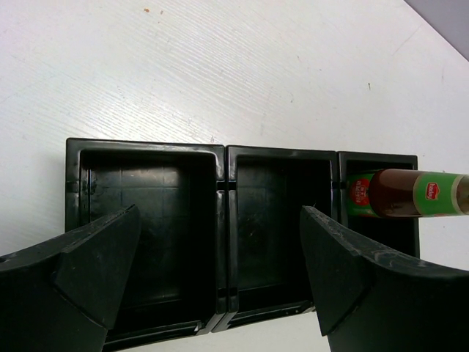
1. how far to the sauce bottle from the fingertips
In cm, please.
20.4 cm
